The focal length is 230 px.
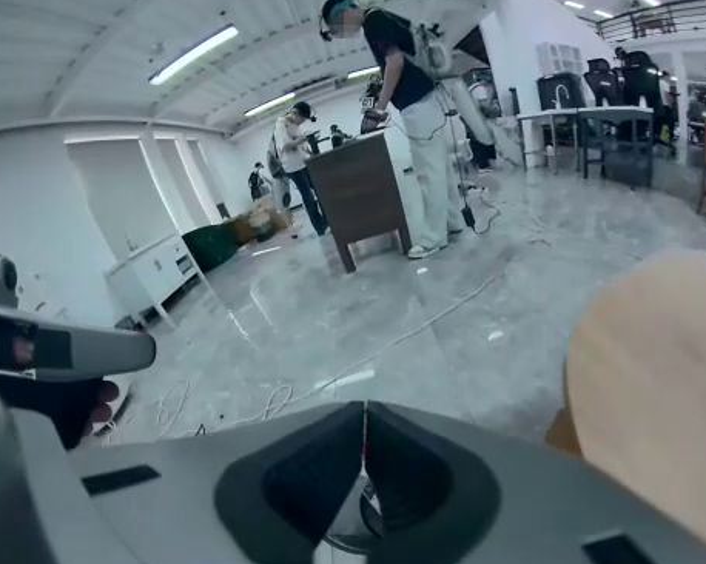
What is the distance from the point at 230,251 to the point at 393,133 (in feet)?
14.662

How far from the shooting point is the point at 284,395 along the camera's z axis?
32.20 inches

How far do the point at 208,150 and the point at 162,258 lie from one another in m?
3.384

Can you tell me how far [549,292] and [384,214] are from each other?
0.944 meters

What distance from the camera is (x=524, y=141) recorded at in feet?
8.710

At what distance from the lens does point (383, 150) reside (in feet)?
3.852

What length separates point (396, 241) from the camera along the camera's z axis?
1.756 m

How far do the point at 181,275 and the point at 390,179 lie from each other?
2.667m

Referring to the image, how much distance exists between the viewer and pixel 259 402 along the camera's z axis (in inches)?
32.17

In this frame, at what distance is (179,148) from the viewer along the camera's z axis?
3.436m

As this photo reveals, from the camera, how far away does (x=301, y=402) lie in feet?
2.508

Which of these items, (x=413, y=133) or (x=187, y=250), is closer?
(x=413, y=133)

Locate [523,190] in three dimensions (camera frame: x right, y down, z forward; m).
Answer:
(1.695, -0.940, 1.932)

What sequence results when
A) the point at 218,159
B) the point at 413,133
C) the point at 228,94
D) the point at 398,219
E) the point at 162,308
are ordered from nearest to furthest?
the point at 413,133 < the point at 398,219 < the point at 162,308 < the point at 228,94 < the point at 218,159

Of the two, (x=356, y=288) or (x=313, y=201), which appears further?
(x=313, y=201)

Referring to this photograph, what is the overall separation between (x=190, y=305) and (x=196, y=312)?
0.341 metres

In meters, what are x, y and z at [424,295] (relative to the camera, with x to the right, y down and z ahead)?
(0.337, 0.061, 1.062)

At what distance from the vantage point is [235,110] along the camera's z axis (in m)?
4.197

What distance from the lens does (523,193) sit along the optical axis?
1.852 metres

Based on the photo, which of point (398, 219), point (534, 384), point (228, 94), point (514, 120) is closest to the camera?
point (534, 384)

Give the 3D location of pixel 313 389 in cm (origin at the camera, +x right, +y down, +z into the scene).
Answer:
(-14.7, 39.3, 80.5)

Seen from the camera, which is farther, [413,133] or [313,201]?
[313,201]

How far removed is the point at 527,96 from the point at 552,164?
1108 millimetres
